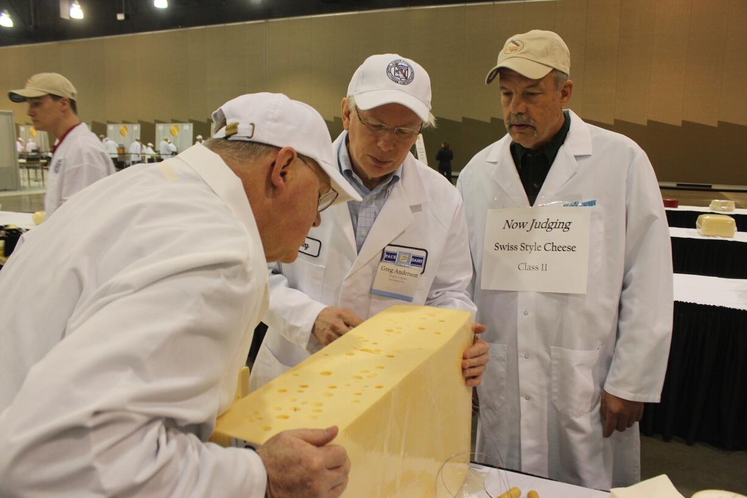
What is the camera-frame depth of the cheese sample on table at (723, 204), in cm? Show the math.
Opposite edges: (709, 205), (735, 206)
Actual size across the line of sight ≈ 25.9 cm
Size in the image = √((735 - 709)² + (206 - 205)²) = 26 px
Focal length ≈ 550 px
Depth = focal length · actual size / size in the image = 550 · 25.9 / 26 = 547.9 cm
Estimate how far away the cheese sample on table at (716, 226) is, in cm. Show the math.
Opposite edges: (696, 224), (736, 227)
Actual size across the line of sight ≈ 31.3 cm
Size in the image = √((736 - 696)² + (227 - 224)²) = 40 px
Depth = focal length · actual size / size in the image = 550 · 31.3 / 40 = 430.4 cm
